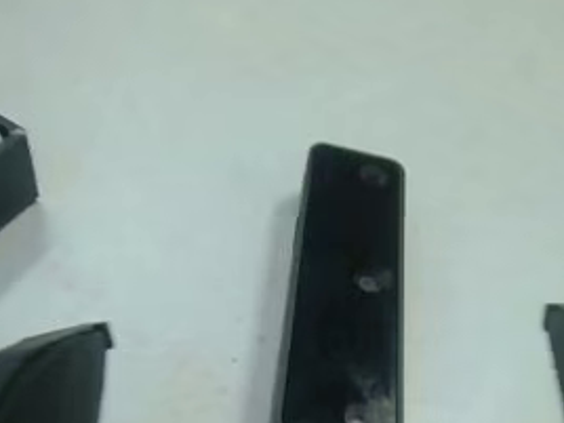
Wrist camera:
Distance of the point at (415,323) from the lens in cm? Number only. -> 15.8
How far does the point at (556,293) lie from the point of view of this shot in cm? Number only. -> 17.6
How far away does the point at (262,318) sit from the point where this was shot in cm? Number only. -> 15.1
